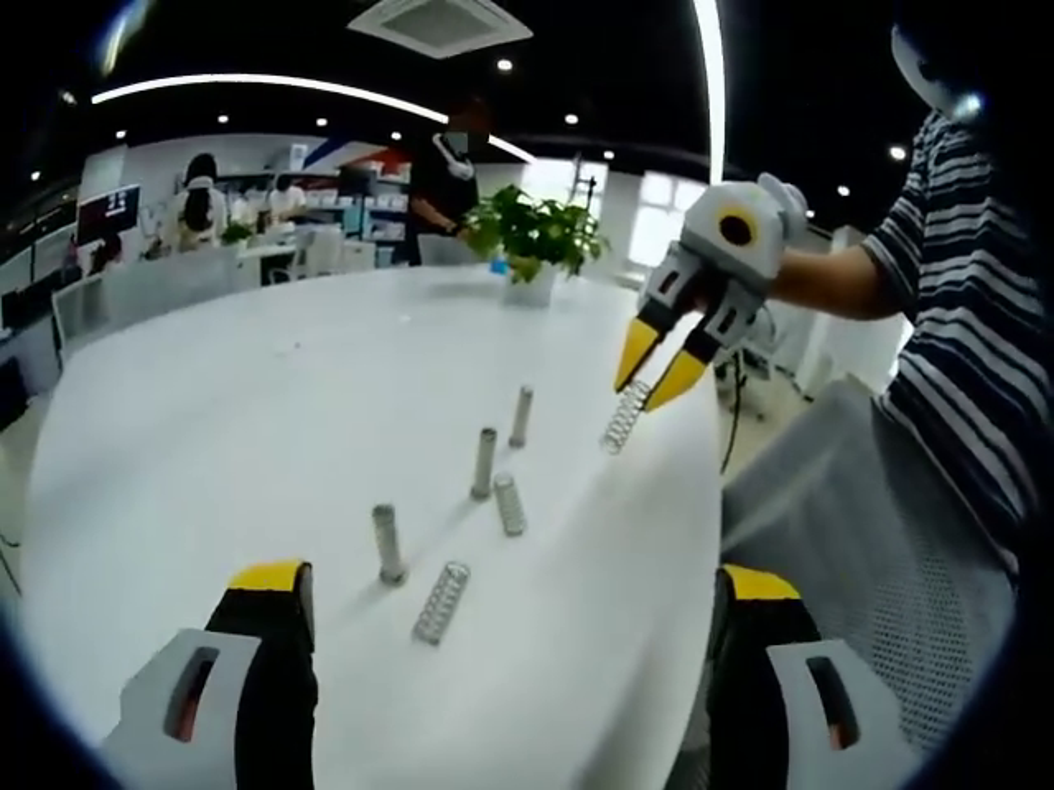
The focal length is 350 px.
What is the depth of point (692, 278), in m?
0.22
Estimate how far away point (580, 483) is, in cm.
29.2
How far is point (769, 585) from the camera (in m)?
0.07
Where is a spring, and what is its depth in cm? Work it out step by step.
Position in the image: (620, 427)
Edge pixels: (608, 452), (642, 383)
Size in pixels = sqrt((642 - 608)**2 + (452 - 383)**2) = 77 px
Physical size ~ 4.8 cm
Depth = focal length * physical size / size in pixels = 350 * 4.8 / 77 = 21.8 cm
